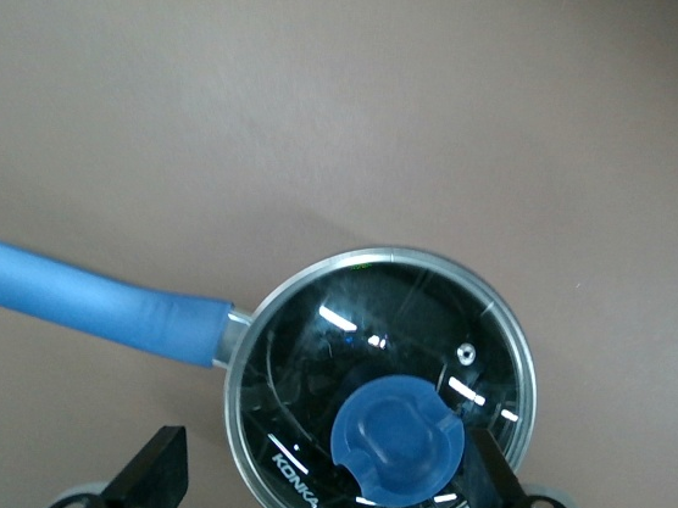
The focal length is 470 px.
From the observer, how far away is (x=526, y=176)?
34.0 cm

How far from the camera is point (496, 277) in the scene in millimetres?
344

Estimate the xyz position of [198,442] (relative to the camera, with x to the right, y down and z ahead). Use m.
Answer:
(-0.102, 0.137, 0.342)

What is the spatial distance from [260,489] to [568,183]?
0.292 metres

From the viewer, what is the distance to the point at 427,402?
0.704 ft

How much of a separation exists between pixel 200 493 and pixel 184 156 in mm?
243

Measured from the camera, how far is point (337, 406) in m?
0.268

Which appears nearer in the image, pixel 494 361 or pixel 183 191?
pixel 494 361

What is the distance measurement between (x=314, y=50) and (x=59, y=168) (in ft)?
0.629

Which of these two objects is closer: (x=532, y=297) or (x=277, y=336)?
(x=277, y=336)

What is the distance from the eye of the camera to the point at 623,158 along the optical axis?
0.342 m

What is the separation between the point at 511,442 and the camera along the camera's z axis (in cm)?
27.2

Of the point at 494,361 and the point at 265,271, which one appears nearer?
the point at 494,361

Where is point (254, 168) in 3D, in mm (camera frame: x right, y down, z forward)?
(-59, -59, 332)

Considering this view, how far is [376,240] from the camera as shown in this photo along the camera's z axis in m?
0.339

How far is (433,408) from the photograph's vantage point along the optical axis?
0.704 ft

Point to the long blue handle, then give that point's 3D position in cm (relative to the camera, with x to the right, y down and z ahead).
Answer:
[110,308], at (-11.6, 2.8, 24.4)

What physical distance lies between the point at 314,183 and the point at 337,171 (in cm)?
1.8
